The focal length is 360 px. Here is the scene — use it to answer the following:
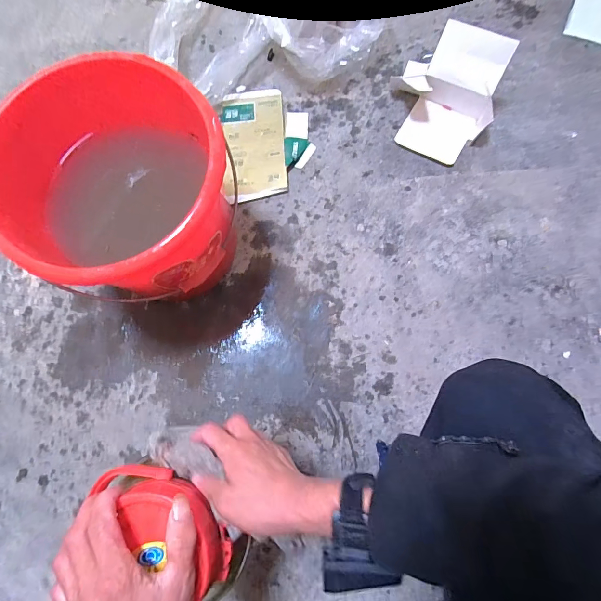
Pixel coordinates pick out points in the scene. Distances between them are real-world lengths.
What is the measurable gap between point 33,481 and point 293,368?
487 mm

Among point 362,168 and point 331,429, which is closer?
point 331,429

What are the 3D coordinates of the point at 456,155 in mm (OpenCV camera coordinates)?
(316, -294, 736)

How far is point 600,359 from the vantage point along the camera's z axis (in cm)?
64.5

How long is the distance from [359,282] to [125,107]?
0.465 m

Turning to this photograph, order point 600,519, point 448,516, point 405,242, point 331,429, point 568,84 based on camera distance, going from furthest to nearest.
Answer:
1. point 568,84
2. point 405,242
3. point 331,429
4. point 448,516
5. point 600,519

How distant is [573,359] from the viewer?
2.125 feet

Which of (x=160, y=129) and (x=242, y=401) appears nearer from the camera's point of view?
(x=160, y=129)

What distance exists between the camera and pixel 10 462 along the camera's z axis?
62.9 cm

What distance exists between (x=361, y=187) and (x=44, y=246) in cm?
54.9

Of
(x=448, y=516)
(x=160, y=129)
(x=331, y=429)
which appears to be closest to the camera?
(x=448, y=516)

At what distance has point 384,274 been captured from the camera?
0.688 metres

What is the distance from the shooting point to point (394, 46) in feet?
2.703

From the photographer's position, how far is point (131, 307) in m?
0.681

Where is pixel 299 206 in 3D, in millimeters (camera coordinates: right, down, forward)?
(-2, -187, 727)

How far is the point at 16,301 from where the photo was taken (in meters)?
0.698

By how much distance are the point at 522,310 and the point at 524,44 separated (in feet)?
1.968

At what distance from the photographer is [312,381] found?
25.63 inches

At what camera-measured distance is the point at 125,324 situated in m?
0.679

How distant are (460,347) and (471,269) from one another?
15.1 centimetres

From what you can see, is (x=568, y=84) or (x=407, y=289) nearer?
(x=407, y=289)

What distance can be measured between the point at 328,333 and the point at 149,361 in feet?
1.087

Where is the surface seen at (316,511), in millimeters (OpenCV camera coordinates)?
(13, 181, 312)
